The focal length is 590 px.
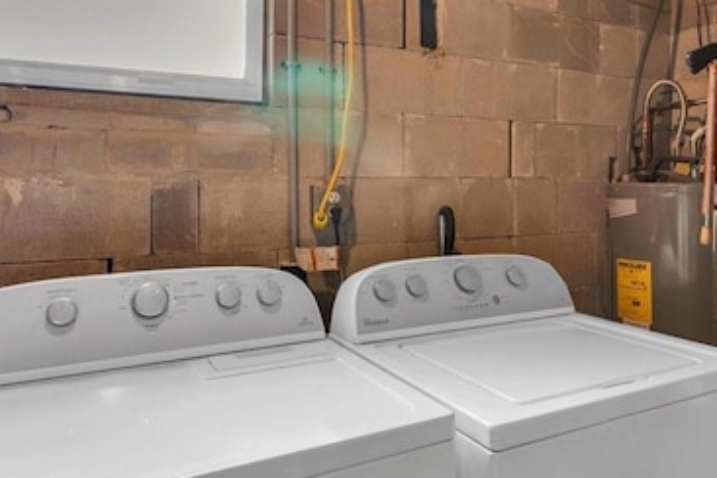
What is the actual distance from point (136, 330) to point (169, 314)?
7cm

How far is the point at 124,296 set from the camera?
1.23 metres

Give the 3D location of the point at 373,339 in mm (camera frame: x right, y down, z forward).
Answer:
(38, 221, 1345)

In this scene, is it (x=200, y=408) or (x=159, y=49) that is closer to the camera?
(x=200, y=408)

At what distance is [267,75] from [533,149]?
0.90 metres

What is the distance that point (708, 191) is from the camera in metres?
1.42

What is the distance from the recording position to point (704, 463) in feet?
3.36

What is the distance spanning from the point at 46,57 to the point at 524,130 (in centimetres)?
135

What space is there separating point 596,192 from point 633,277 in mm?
325

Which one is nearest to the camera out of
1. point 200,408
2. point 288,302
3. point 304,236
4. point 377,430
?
point 377,430

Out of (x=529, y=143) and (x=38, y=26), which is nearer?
(x=38, y=26)

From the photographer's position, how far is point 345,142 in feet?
5.31

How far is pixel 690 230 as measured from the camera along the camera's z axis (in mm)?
1664

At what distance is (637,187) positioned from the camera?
5.97ft

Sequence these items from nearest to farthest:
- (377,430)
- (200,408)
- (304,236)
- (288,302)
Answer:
1. (377,430)
2. (200,408)
3. (288,302)
4. (304,236)

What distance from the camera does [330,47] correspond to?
158 centimetres

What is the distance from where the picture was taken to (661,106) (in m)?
2.05

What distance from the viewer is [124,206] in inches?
56.4

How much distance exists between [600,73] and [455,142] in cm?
67

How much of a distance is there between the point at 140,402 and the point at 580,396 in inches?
27.9

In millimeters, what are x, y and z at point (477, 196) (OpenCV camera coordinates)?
(374, -135, 1801)

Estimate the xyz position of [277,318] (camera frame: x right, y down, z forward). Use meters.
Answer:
(-0.17, 0.17, 1.33)

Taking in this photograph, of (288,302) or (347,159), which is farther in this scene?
(347,159)
